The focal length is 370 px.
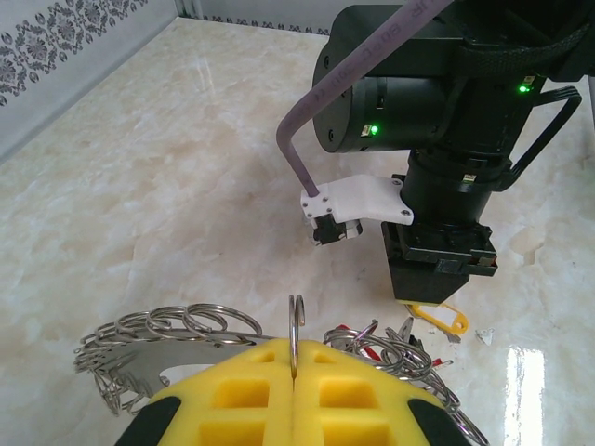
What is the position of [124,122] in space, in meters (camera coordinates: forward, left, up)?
(0.519, 0.239, 0.148)

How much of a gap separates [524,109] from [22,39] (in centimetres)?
62.1

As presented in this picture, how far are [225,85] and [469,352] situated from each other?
48.3cm

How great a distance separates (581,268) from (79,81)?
725mm

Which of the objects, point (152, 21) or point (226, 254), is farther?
point (152, 21)

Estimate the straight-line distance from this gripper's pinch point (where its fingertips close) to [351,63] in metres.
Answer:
0.103

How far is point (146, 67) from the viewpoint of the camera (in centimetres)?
61.0

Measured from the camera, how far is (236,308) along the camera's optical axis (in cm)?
33.6

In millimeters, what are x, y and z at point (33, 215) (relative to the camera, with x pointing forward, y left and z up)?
(422, 301, 13)

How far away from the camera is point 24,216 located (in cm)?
42.1

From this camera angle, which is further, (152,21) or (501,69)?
(152,21)

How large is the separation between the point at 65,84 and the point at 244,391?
2.183 ft

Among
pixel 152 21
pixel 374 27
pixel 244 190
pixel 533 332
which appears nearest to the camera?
pixel 374 27

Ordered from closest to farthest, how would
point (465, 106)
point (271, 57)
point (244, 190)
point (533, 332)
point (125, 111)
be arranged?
1. point (465, 106)
2. point (533, 332)
3. point (244, 190)
4. point (125, 111)
5. point (271, 57)

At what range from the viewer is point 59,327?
33.5 cm

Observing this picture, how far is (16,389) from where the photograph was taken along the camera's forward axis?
0.303 m

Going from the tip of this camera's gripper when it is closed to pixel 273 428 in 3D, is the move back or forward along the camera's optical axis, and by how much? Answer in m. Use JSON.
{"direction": "back", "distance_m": 0.038}

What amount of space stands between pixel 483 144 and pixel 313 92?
118mm

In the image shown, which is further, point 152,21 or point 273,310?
point 152,21

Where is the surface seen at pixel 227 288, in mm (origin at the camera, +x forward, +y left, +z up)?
(348, 61, -59)

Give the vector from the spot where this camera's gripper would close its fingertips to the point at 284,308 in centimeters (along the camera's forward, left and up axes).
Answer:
(23.8, 0.7, -4.1)

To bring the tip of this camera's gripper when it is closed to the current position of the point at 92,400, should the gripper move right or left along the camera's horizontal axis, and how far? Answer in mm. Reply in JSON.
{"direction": "left", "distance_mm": 163}

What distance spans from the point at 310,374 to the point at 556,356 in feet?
1.024

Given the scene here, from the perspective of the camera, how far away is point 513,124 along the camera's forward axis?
20.2cm

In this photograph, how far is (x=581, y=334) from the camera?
0.299 meters

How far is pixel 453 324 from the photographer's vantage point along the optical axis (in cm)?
30.8

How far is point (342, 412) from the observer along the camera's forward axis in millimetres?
60
